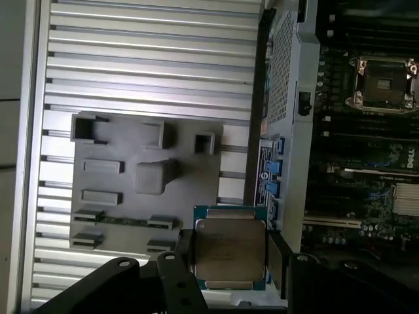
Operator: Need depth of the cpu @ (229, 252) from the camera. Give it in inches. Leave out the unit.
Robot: 6.2
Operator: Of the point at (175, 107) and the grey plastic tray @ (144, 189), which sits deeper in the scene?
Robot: point at (175, 107)
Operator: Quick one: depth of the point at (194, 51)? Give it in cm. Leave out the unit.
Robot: 38.3
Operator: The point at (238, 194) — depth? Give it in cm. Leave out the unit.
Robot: 39.0
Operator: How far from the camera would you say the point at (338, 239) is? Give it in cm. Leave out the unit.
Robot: 36.1
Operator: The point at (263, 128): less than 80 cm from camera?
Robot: Yes
